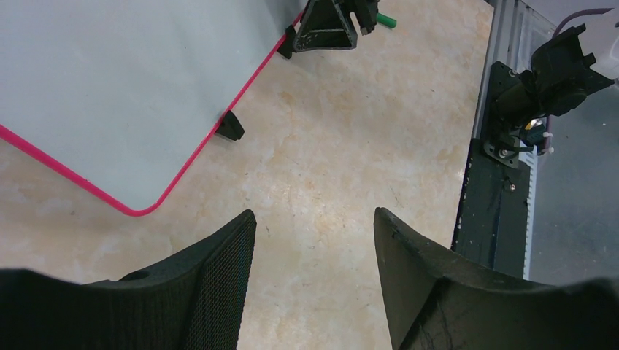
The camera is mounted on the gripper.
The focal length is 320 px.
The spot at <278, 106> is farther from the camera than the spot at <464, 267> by 301mm.
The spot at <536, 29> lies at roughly 644mm from the camera.
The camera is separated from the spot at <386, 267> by 118mm.
